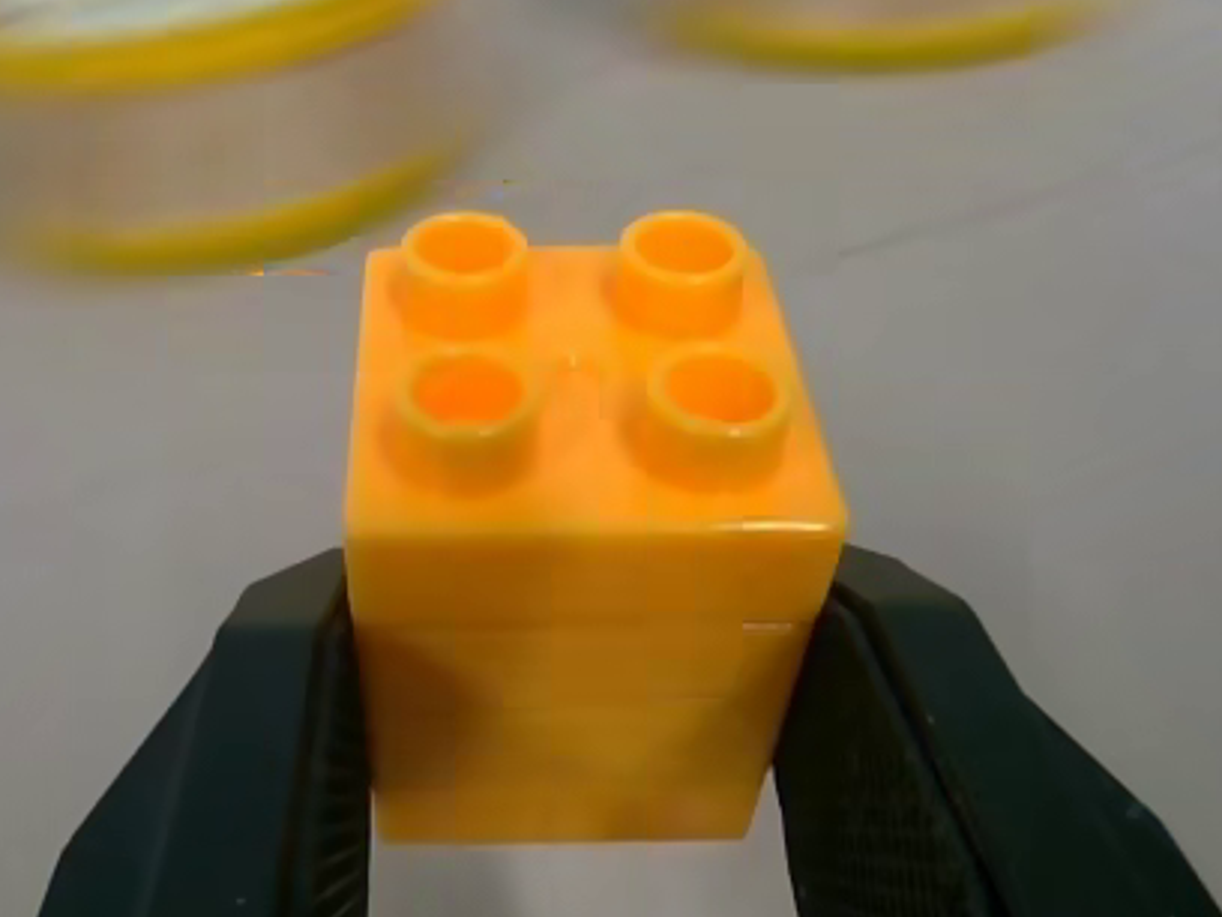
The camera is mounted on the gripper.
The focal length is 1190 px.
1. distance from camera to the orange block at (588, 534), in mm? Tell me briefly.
The estimated depth of the orange block at (588, 534) from the camera is 74 mm.
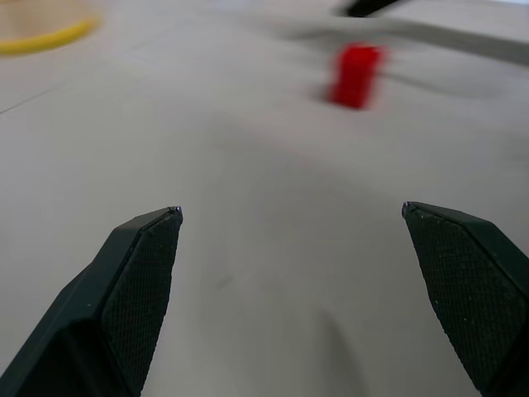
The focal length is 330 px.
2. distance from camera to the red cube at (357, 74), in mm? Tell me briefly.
The estimated depth of the red cube at (357, 74) from the camera is 239 mm.
